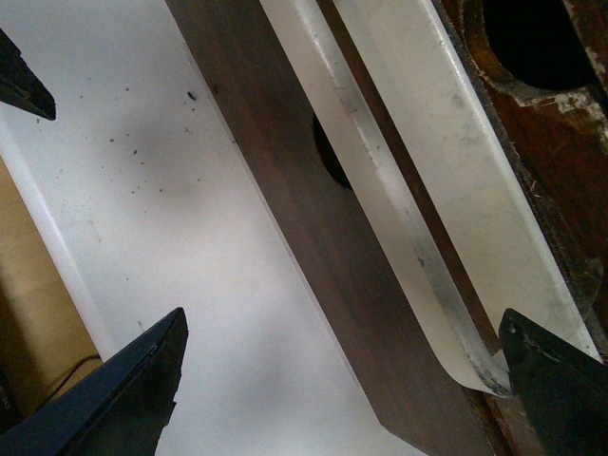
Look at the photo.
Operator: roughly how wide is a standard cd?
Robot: about 12 centimeters
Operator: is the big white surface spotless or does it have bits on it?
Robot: it has small dark specks and bits scattered on it.
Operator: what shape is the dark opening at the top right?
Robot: rounded, like a circle
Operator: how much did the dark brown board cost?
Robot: can't tell from the photo
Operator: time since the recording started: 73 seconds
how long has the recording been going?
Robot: it's been going for 73 seconds.
Operator: Find out if the surface at (77, 297) is farther than 40 cm from the camera
(Y/N)
Robot: N
